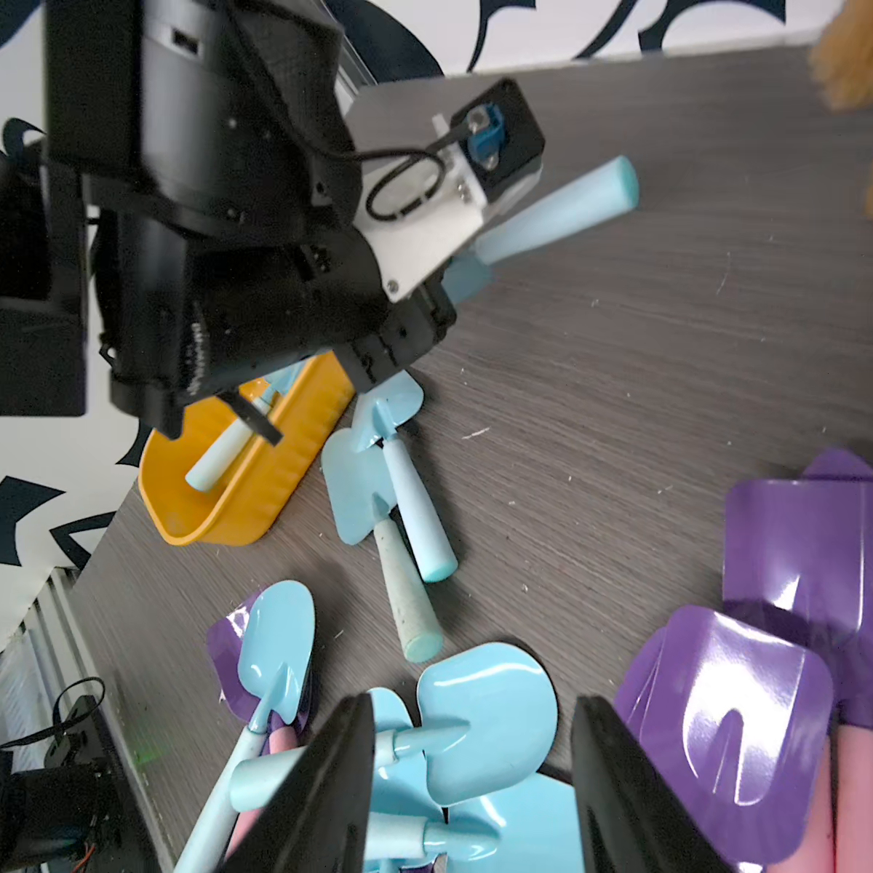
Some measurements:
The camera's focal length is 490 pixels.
<question>Going by the picture from the wrist, should the gripper shift up or shift down to point at the pink handle at (858, 847)?
A) up
B) down</question>
<answer>B</answer>
<question>How much left-right adjustment before the fingers are lined up with the pale handle at (431, 547)?
A) left: 3.5 centimetres
B) right: 3.5 centimetres</question>
<answer>A</answer>
<question>Which way should I jog the tool to line it up with the yellow box at (227, 516), left or right?
A) right
B) left</question>
<answer>B</answer>
<question>At what distance from the camera does the pale handle at (431, 547) appear?
A) 32.2 centimetres
B) 15.4 centimetres</question>
<answer>A</answer>
<question>if the hand moves 2.6 centimetres straight ahead, does it still fall short of the pink handle at (858, 847)
A) Yes
B) No</question>
<answer>A</answer>
<question>How far must you still advance to be level with the yellow box at (227, 516)?
A) 12.7 centimetres
B) 26.5 centimetres
C) 6.1 centimetres</question>
<answer>B</answer>
